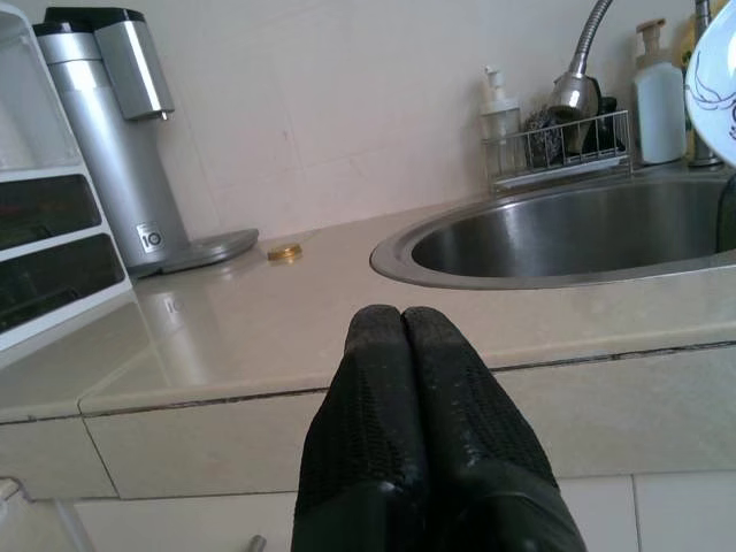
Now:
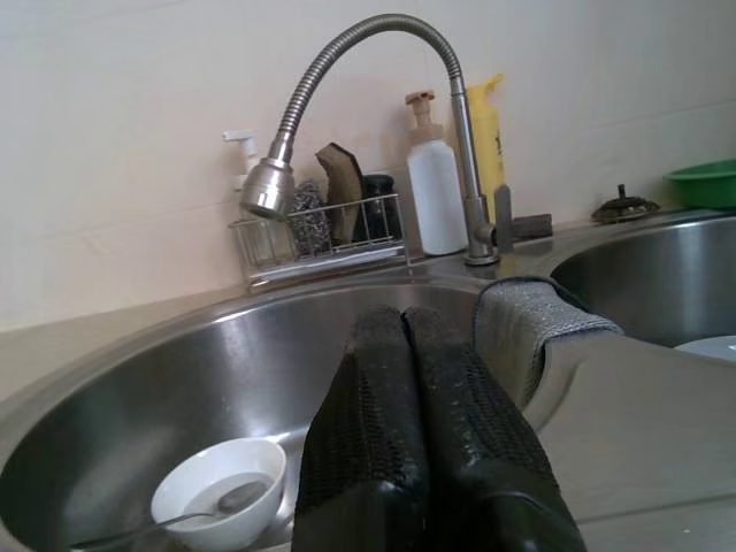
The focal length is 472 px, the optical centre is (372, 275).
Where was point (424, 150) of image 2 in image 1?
[652, 71]
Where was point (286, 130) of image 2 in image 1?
[582, 51]
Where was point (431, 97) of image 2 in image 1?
[663, 23]
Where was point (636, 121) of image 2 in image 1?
out of view
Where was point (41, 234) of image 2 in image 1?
[322, 157]
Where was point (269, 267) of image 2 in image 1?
[509, 176]
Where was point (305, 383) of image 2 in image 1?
[544, 265]
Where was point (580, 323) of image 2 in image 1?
out of view
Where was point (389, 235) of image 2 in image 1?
[616, 146]
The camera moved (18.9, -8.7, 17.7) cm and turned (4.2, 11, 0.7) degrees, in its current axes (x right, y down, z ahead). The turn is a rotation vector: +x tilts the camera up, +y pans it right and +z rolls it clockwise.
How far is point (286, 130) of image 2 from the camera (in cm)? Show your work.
Match in image 1: (582, 51)
Lens distortion: small
With the camera's turn undone = (582, 51) rotated by (-4.2, -11, -0.7) degrees = (474, 102)
Shift in x = 474 - 286 = 188 px
Pixels from centre = 474 - 372 = 102 px
Depth = (focal length × move right - pixels from centre × move ahead) / shift = (472 × 18.9 - 102 × 17.7) / 188 = (8920.8 - 1805.4) / 188 = 7115.4 / 188 = 37.8 cm
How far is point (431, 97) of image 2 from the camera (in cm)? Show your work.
Match in image 1: (663, 23)
Lens distortion: small
With the camera's turn undone = (663, 23) rotated by (-4.2, -11, -0.7) degrees = (540, 83)
Shift in x = 540 - 431 = 109 px
Pixels from centre = 540 - 372 = 168 px
Depth = (focal length × move right - pixels from centre × move ahead) / shift = (472 × 18.9 - 168 × 17.7) / 109 = (8920.8 - 2973.6) / 109 = 5947.2 / 109 = 54.6 cm
